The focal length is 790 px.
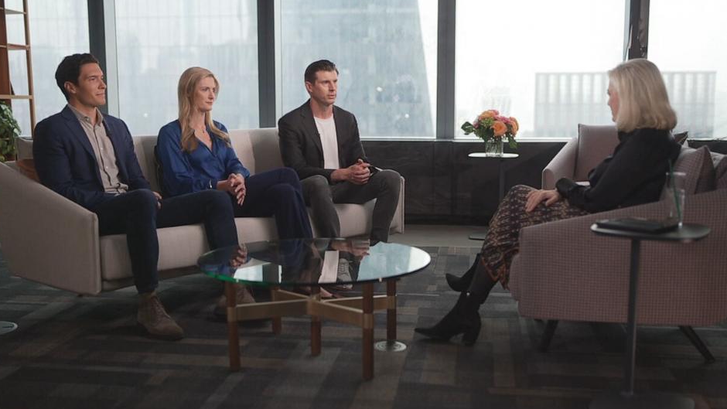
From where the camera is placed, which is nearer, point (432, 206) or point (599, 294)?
point (599, 294)

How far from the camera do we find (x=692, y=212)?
2765mm

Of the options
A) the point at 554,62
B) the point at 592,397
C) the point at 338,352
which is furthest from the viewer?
the point at 554,62

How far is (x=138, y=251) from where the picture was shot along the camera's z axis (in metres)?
3.37

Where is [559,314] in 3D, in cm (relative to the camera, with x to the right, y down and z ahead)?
(72, 41, 292)

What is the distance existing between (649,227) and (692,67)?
14.4 feet

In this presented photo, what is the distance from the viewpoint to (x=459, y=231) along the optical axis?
6.16 m

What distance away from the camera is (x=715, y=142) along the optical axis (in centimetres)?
595

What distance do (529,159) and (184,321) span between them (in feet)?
11.4

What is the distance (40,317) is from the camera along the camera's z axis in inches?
146

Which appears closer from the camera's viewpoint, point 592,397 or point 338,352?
point 592,397

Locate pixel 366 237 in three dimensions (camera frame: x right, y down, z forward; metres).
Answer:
(0.02, 0.19, 4.53)

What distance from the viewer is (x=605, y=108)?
6.33 meters

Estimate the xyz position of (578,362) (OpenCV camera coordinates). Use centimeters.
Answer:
(82, 60, 301)

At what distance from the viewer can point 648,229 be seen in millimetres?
2272

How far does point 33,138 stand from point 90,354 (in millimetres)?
1062

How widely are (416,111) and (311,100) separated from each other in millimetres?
2043

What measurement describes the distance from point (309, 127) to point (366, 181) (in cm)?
47

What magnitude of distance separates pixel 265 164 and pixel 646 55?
128 inches

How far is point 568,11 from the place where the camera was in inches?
248

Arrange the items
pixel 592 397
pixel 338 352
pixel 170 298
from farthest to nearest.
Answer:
pixel 170 298
pixel 338 352
pixel 592 397

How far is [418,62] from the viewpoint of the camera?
6547 millimetres

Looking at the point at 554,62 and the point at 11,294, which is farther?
the point at 554,62
